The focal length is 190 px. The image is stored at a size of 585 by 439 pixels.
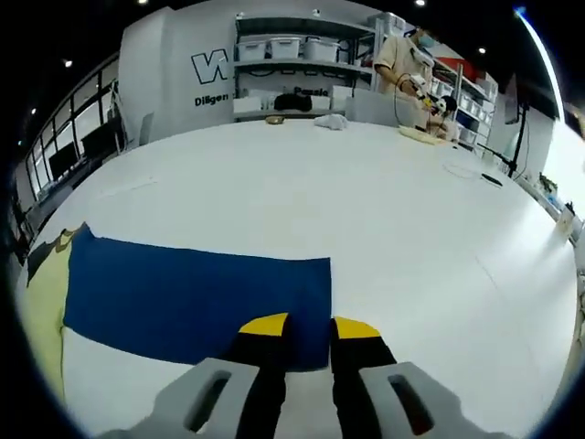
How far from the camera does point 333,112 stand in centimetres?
177.0

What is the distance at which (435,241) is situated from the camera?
18.9 centimetres

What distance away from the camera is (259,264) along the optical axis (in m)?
0.160

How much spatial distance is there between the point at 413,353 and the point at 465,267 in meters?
0.127

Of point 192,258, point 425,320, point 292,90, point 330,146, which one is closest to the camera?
point 425,320

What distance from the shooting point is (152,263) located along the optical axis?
15.2cm

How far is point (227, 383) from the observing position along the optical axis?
46 millimetres

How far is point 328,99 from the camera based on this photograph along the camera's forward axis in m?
1.706

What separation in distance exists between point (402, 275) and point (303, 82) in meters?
2.613

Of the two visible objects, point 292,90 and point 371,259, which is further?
point 292,90

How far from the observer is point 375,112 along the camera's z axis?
914mm

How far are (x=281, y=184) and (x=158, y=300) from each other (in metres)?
0.221

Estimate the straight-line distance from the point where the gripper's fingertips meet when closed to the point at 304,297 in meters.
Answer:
0.015

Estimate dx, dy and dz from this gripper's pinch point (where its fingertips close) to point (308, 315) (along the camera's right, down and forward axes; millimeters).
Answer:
(-8, 5, -3)

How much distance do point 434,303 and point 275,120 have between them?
786 millimetres

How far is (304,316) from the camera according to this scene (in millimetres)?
124

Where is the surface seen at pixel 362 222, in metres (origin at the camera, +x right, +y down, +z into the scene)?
(0.067, -0.008, 0.212)

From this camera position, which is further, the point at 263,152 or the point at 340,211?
the point at 263,152

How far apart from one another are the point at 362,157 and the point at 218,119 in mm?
2364

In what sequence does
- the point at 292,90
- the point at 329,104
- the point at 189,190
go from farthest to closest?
the point at 292,90, the point at 329,104, the point at 189,190

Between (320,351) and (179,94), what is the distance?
2.816 meters

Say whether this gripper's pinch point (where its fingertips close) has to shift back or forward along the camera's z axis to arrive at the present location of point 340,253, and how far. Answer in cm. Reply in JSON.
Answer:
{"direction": "forward", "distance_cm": 4.7}

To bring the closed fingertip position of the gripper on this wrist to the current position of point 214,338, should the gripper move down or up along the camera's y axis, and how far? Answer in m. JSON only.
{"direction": "down", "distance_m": 0.020}

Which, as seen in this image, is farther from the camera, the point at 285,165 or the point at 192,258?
the point at 285,165

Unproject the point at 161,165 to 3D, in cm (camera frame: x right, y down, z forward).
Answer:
(-36.6, -16.3, 37.8)

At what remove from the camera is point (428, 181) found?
1.072 ft

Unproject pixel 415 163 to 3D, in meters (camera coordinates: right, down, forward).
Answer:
(0.285, -0.169, 0.413)
